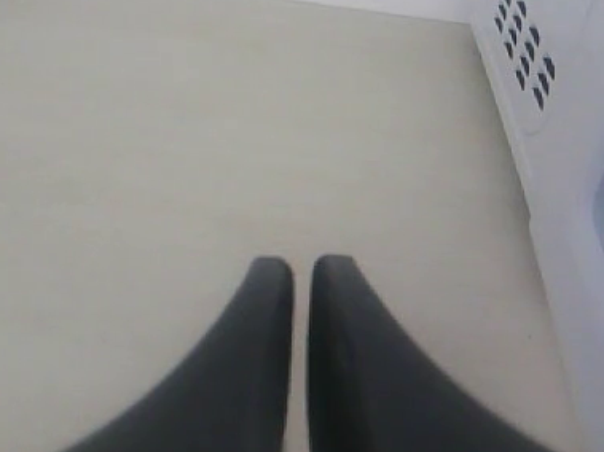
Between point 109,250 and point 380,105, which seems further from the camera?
point 380,105

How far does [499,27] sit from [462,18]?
0.326 feet

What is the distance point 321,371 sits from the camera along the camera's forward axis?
101 mm

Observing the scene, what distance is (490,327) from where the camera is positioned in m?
0.391

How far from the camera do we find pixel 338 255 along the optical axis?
1.360ft

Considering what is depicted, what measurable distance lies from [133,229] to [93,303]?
0.053 metres

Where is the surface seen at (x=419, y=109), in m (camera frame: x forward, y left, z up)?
(0.544, -0.083, 0.082)

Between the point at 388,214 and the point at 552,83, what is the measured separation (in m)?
0.119

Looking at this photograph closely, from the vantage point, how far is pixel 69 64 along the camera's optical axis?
1.747 feet

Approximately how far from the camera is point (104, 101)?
50.3 cm

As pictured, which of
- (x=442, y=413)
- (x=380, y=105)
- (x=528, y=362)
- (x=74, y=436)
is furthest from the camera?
(x=380, y=105)

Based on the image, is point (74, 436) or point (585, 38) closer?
point (74, 436)

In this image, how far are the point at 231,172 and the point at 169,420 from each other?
0.392 meters

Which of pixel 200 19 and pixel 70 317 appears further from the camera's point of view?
pixel 200 19

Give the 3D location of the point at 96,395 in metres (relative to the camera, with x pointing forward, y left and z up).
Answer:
(0.335, 0.084, -0.069)

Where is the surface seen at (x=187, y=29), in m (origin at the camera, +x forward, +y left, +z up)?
(0.593, 0.089, 0.151)

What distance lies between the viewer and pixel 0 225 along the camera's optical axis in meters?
0.403

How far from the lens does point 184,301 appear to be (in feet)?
1.245

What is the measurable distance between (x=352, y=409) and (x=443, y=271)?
348 mm

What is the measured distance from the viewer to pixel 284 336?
0.095 metres

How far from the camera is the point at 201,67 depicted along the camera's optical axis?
0.551 m

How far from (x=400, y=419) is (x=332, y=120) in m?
0.453

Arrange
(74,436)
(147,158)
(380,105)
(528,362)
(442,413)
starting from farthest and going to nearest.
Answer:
(380,105), (147,158), (528,362), (74,436), (442,413)
